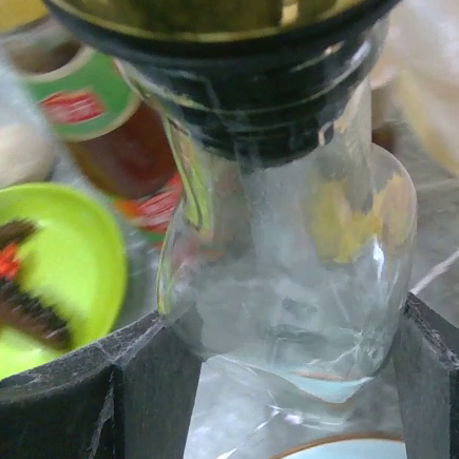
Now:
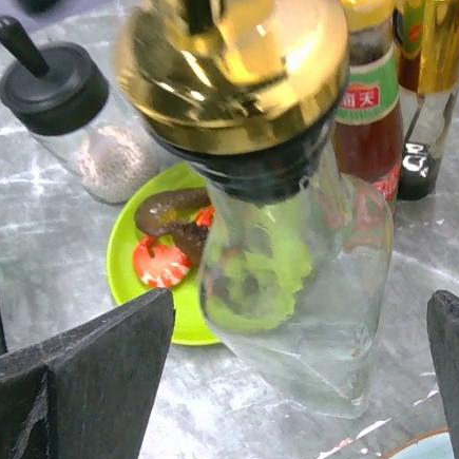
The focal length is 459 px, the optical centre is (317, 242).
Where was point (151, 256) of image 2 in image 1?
out of view
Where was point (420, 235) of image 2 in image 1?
hidden
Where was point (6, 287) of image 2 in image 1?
out of view
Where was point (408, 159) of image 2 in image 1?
hidden
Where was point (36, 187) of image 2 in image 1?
out of view
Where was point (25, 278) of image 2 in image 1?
out of view
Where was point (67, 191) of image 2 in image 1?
out of view
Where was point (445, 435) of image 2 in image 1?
out of view
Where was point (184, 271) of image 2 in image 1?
out of view
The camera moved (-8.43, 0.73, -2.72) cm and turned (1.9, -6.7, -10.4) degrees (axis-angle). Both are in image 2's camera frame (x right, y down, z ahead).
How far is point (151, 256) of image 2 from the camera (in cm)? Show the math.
Same point in image 1: out of view, so can't triangulate
Estimated depth: about 33.4 cm
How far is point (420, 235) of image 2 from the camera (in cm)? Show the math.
Same point in image 1: hidden, so can't triangulate
Estimated depth: about 33.9 cm
